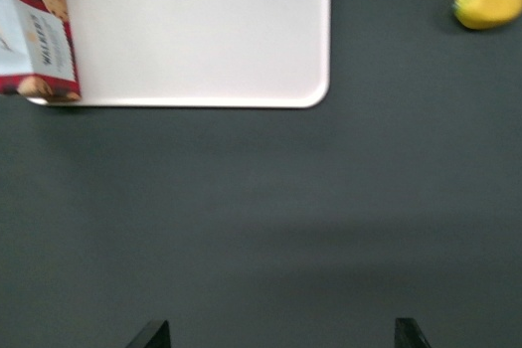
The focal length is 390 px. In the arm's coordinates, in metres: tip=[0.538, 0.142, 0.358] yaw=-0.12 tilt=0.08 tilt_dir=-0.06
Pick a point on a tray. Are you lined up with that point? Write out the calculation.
Tray: at (207, 28)
Where the gripper would land: (274, 194)
Offset right in the picture ~ -0.076 m
Offset up in the picture ~ 0.205 m
Picture right, in the arm's axes = (cos(yaw), sin(yaw)) = (cos(-0.12), sin(-0.12)) = (0.993, -0.120)
Picture up, in the arm's axes = (-sin(yaw), cos(yaw)) = (0.120, 0.993)
Move = offset right * picture right + offset up * picture up = -0.076 * (0.993, -0.120) + 0.205 * (0.120, 0.993) = (-0.051, 0.213) m
New position = tip + move = (0.538, 0.142) + (-0.051, 0.213) = (0.487, 0.355) m
Distance to move = sqrt((-0.051)**2 + 0.213**2) = 0.219 m
Lined up (within 0.02 m)? 0.219 >= 0.02, so no
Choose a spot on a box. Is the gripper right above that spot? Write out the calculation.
Box: at (29, 28)
Where the gripper would land: (274, 194)
Offset right in the picture ~ -0.246 m
Offset up in the picture ~ 0.189 m
Picture right, in the arm's axes = (cos(yaw), sin(yaw)) = (cos(-0.12), sin(-0.12)) = (0.993, -0.120)
Picture up, in the arm's axes = (-sin(yaw), cos(yaw)) = (0.120, 0.993)
Move = offset right * picture right + offset up * picture up = -0.246 * (0.993, -0.120) + 0.189 * (0.120, 0.993) = (-0.222, 0.217) m
New position = tip + move = (0.538, 0.142) + (-0.222, 0.217) = (0.316, 0.359) m
Distance to move = sqrt((-0.222)**2 + 0.217**2) = 0.310 m
Lined up (within 0.02 m)? 0.310 >= 0.02, so no
